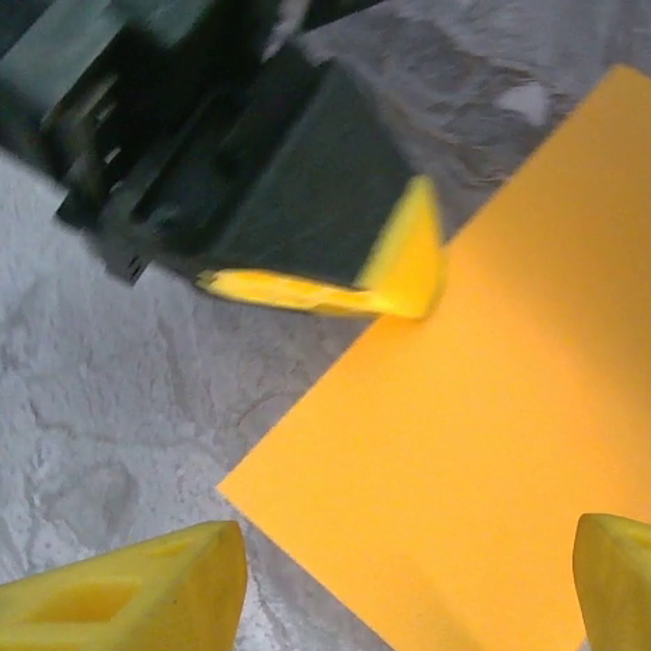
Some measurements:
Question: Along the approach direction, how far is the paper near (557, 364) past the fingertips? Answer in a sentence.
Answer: Along the gripper's pointing direction, the paper near (557, 364) lies ahead of the fingertips by 7.2 cm.

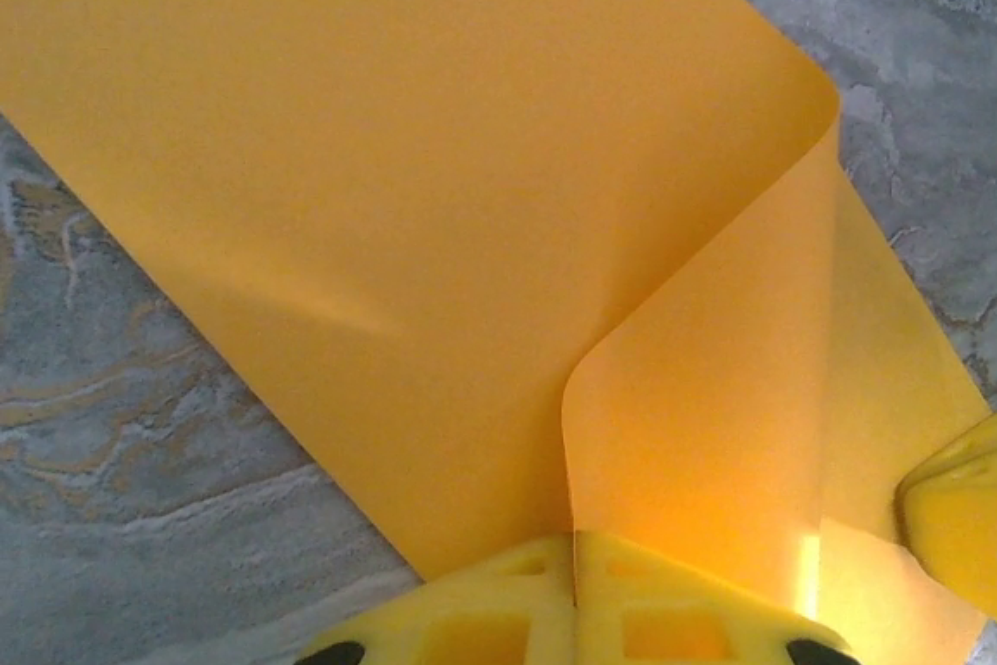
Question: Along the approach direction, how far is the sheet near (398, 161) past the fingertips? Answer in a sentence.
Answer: Along the gripper's pointing direction, the sheet near (398, 161) lies ahead of the fingertips by 2.1 cm.

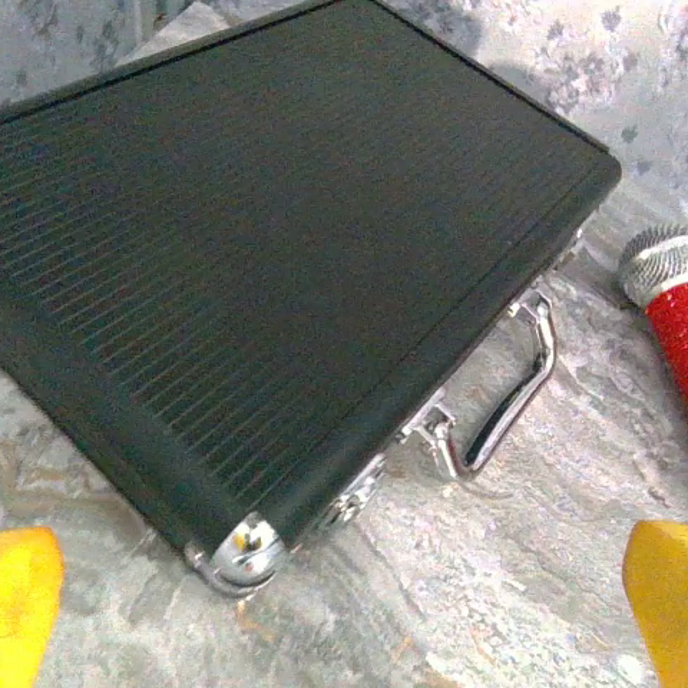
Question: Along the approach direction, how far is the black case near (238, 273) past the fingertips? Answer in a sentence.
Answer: Along the gripper's pointing direction, the black case near (238, 273) lies ahead of the fingertips by 12.7 cm.

